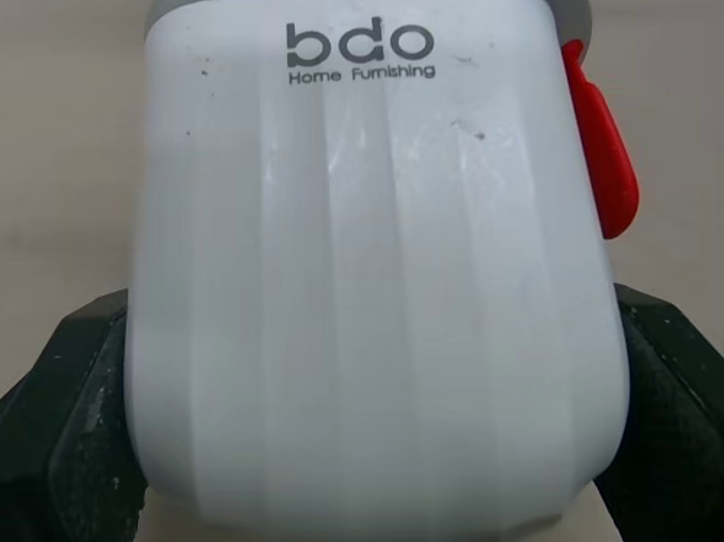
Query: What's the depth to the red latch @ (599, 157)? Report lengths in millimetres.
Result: Roughly 88 mm.
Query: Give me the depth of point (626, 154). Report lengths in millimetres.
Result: Roughly 88 mm.
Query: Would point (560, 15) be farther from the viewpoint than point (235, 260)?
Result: Yep.
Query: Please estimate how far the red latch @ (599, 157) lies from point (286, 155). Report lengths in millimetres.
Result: Roughly 50 mm.
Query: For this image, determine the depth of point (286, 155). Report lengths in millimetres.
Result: Roughly 68 mm.
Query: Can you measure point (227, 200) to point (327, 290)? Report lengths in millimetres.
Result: Roughly 16 mm.
